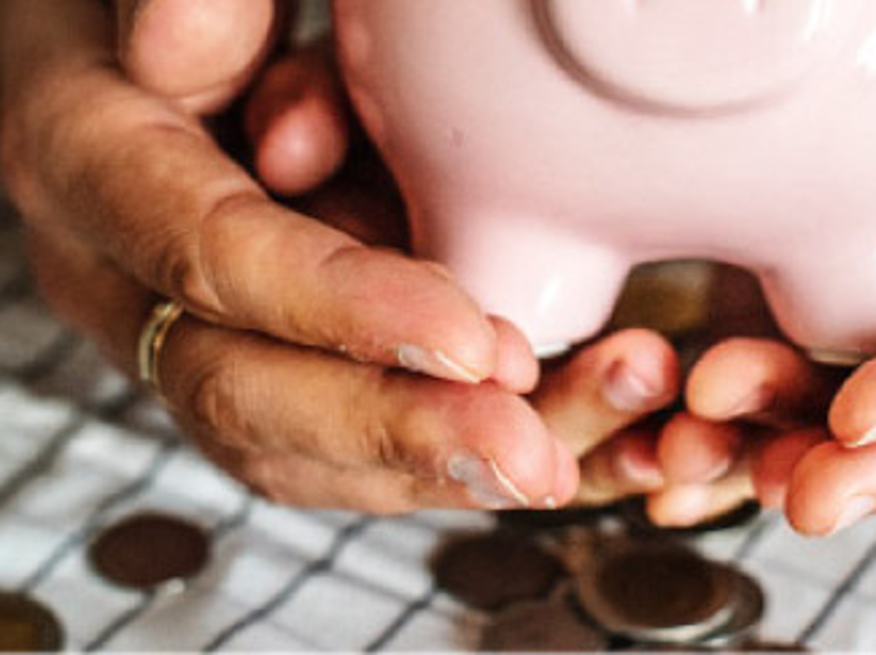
how long the coin at pixel (656, 591) in real life -> 2.5 cm
From the camera, how far is the coin at pixel (656, 591)? -> 52.7 cm
